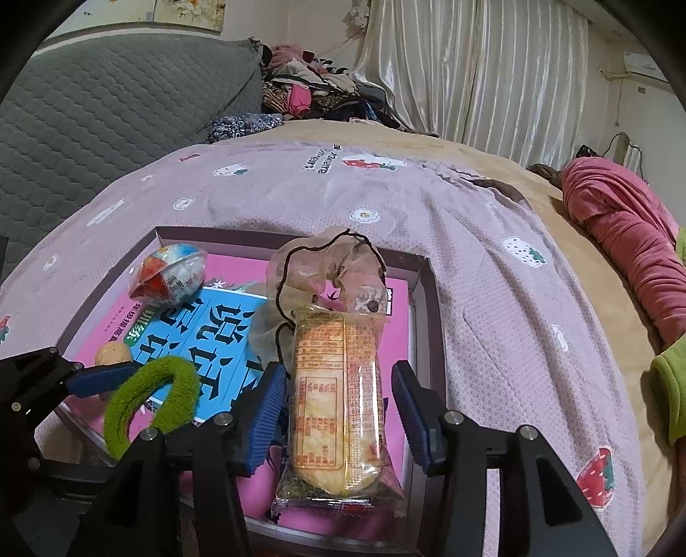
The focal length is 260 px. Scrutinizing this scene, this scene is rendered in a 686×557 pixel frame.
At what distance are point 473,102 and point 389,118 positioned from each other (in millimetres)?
876

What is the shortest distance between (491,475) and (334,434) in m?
0.116

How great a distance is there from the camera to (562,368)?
0.548ft

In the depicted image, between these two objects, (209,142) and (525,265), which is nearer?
(525,265)

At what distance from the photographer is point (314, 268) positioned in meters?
0.173

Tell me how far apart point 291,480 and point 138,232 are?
37.4cm

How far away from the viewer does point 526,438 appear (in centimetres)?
5.8

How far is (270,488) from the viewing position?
0.117 meters

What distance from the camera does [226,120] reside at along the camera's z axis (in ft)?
2.846

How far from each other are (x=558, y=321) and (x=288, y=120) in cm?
154.3

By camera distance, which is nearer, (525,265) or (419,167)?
(525,265)

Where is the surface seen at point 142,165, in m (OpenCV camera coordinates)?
(-0.635, -0.431, 0.582)

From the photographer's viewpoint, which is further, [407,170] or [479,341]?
[407,170]

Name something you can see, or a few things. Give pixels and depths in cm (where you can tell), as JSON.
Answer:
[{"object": "box", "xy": [425, 279], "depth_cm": 21.9}, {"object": "grey quilted cushion", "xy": [107, 116]}, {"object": "lilac printed sheet", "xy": [493, 279], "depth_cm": 25.1}, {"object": "rolled pink blanket", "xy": [622, 240]}]

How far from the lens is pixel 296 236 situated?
241 mm

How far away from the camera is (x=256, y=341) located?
0.550ft

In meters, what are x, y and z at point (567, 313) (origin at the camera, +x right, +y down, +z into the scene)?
(0.263, 0.016, 0.221)

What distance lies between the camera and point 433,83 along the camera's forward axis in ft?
5.183
